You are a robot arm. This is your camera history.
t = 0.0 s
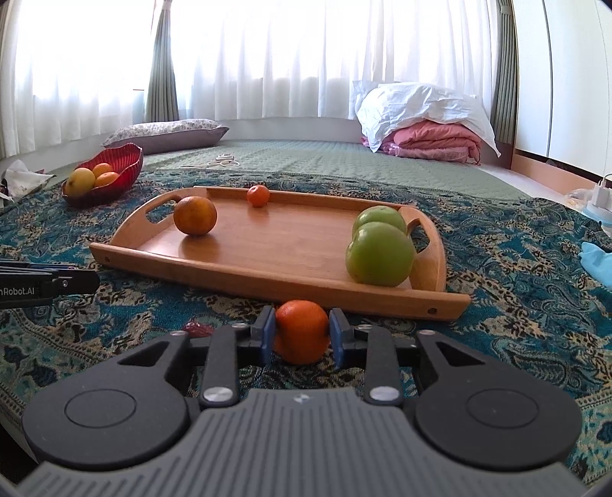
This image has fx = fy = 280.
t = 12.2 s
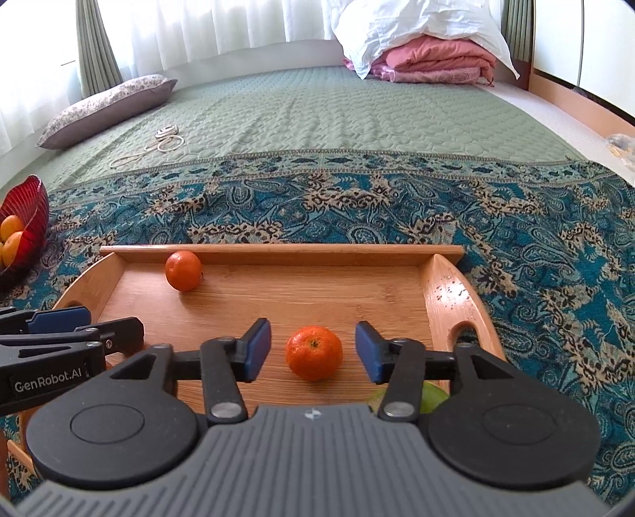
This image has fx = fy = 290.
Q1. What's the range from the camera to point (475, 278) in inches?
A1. I'd estimate 9.2 in.

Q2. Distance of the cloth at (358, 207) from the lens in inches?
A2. 13.1 in.

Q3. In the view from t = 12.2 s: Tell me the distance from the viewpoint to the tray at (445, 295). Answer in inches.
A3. It's about 8.3 in away.

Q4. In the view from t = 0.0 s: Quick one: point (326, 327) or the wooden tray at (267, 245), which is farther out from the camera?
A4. The wooden tray at (267, 245), by depth.

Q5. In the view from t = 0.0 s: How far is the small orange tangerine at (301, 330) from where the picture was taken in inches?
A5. Its depth is about 5.1 in.

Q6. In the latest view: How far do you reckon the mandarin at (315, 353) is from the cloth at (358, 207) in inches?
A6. Looks like 7.9 in.

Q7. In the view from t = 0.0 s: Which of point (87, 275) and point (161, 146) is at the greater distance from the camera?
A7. Point (161, 146) lies farther out.

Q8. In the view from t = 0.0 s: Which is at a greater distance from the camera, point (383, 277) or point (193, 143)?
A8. Point (193, 143).

